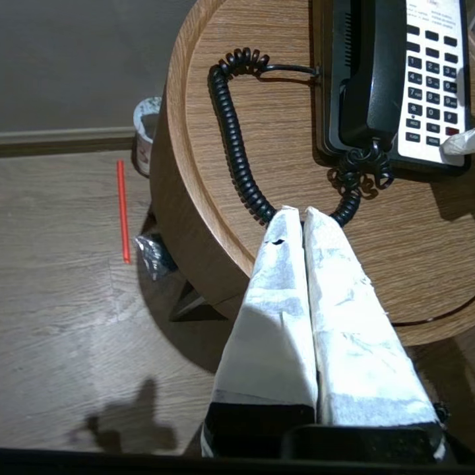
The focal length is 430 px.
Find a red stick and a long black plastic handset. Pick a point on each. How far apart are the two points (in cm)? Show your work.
Red stick: pixel (120, 163), depth ≈ 94.6 cm
Long black plastic handset: pixel (369, 121), depth ≈ 34.2 cm
Offset across the image ≈ 40.9 cm
Depth offset = 94.6 - 34.2 = 60.4 cm
Straight-line distance = sqrt(offset across the image^2 + depth offset^2) = sqrt(40.9^2 + 60.4^2) = 72.9 cm
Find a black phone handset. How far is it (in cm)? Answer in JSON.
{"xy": [361, 37], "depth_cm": 35.6}
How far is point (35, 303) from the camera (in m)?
0.819
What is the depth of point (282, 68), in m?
0.384
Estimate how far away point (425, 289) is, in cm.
39.9
